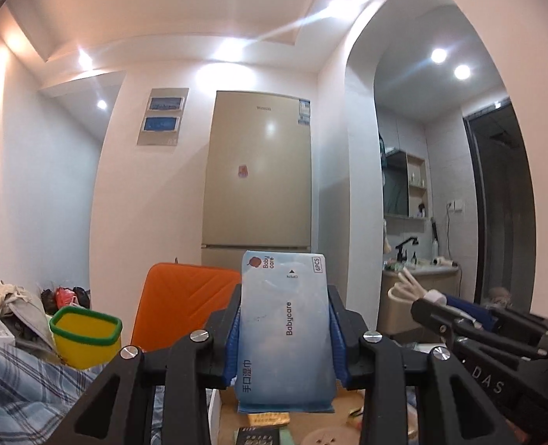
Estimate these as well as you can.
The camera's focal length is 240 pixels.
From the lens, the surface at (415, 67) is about 4.4 ft away.
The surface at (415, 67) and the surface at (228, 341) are 7.0 ft apart.
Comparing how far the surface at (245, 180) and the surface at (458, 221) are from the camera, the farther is the surface at (458, 221).
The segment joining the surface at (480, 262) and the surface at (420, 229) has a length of 2.2 ft.
